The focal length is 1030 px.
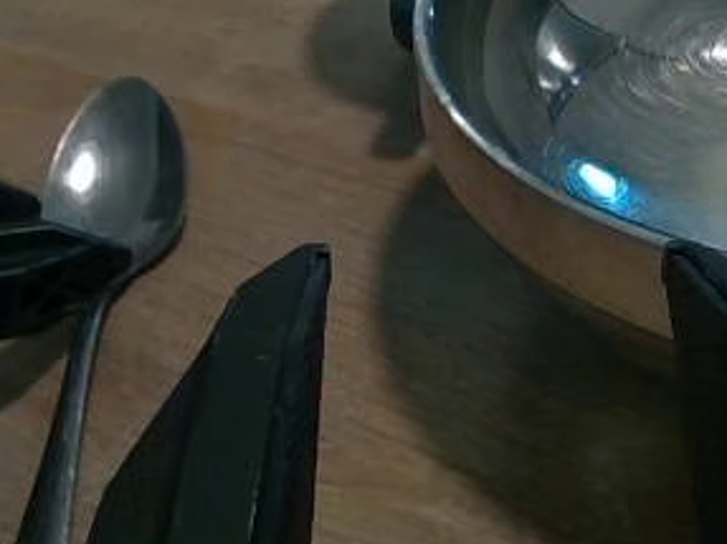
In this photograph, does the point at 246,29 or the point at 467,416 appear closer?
the point at 467,416

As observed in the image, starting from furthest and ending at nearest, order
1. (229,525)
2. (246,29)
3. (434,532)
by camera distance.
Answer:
(246,29) → (434,532) → (229,525)

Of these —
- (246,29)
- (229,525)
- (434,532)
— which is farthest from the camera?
(246,29)

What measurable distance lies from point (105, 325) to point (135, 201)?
4.2 cm

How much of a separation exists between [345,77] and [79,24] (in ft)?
0.354

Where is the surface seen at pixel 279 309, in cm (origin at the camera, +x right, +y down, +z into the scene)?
(-0.7, 0.3, 9.1)

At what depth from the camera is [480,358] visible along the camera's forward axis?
224 mm

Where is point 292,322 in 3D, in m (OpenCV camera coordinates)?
(-0.006, 0.004, 0.090)

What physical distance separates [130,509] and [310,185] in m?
0.203

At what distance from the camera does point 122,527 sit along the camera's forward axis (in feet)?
0.241

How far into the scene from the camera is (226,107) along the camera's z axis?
1.006 feet

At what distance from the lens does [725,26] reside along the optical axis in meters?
0.242

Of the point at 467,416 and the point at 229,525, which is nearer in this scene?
the point at 229,525

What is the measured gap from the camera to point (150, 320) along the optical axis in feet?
0.805

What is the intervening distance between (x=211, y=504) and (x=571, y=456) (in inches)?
5.56

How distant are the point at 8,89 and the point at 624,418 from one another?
0.221m

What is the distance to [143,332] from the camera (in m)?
0.242

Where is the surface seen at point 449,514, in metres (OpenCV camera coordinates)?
(0.016, 0.044, 0.198)

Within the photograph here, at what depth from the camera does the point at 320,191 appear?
272mm

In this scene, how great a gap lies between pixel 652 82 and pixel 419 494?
110mm

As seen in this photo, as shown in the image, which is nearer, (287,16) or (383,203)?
(383,203)

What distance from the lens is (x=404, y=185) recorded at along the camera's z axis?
0.884 ft

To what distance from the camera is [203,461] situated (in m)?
0.076
